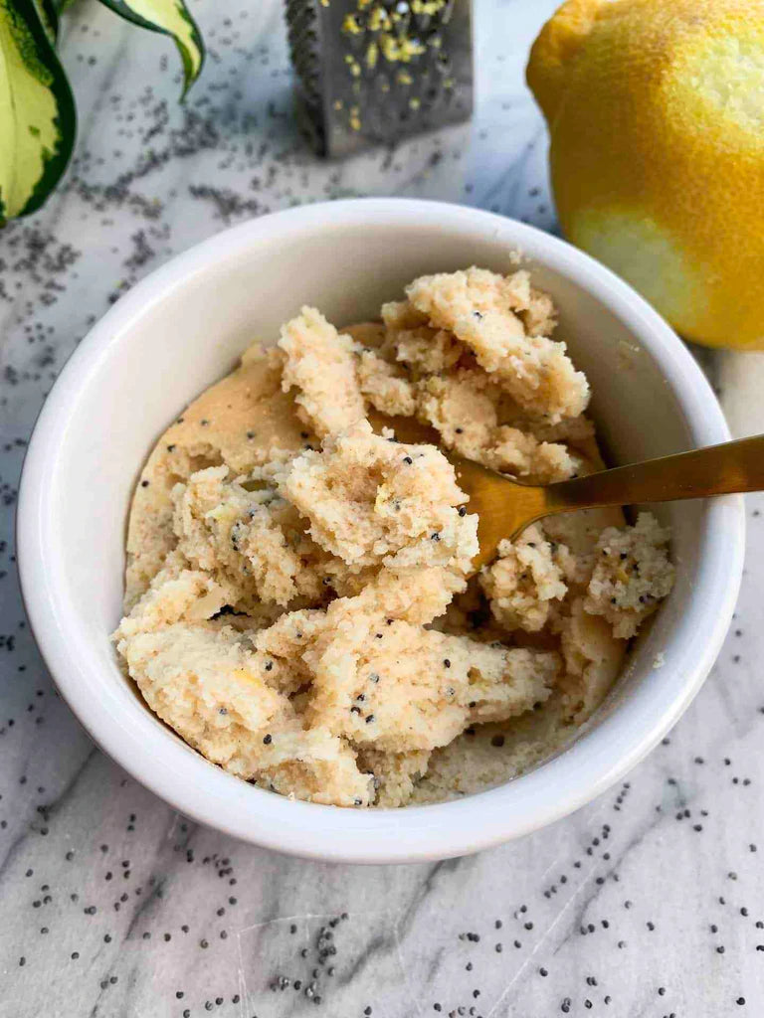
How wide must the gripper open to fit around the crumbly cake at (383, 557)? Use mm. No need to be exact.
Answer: 77
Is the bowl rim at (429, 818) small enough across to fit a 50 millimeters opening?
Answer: nope
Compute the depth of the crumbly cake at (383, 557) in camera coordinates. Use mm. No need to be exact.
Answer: 196
